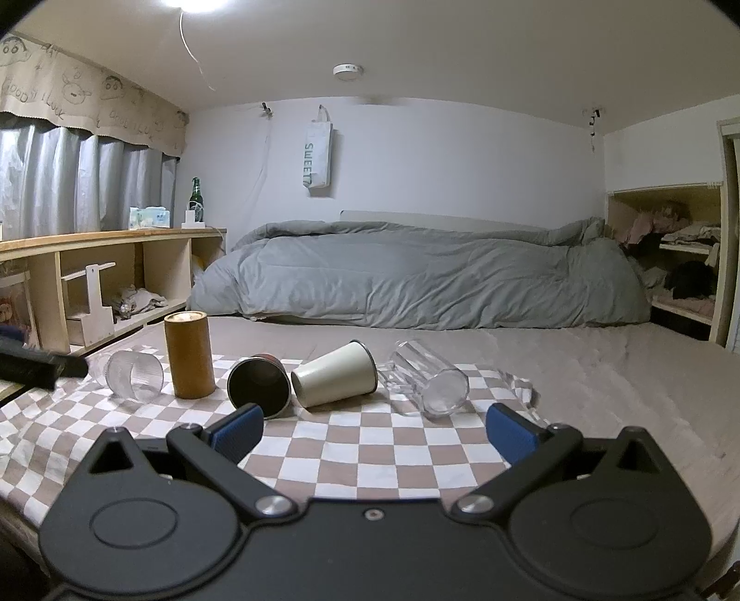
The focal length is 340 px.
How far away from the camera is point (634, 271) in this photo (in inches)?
49.71

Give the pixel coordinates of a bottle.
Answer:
[195, 199]

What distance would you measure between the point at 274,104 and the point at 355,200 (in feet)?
2.109

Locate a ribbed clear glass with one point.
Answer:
[134, 379]

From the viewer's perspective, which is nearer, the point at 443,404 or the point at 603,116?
the point at 443,404

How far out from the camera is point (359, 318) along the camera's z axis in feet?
3.823

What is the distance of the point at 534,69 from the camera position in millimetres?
934

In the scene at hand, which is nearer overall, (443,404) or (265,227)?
(443,404)

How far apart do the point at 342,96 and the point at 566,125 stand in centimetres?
113.9

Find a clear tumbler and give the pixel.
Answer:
(430, 384)

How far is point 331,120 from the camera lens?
4.563 ft

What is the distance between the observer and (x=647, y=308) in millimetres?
1158

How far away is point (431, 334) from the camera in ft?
3.624

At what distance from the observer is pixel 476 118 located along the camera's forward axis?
1384mm

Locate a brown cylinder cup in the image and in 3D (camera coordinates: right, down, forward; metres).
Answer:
[190,354], at (-0.267, 0.048, 0.440)

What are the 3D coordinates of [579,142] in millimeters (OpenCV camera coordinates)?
(1050, -924, 1387)

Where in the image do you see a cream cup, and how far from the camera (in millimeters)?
(336, 382), 457 millimeters

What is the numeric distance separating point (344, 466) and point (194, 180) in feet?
5.247

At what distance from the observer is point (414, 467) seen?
336 millimetres

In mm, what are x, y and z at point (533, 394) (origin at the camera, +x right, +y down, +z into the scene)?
(329, 155, 666)

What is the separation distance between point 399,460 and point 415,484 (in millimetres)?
41

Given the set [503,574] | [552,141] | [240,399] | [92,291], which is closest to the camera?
[503,574]

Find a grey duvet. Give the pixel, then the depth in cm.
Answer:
(416, 272), 123.7 cm
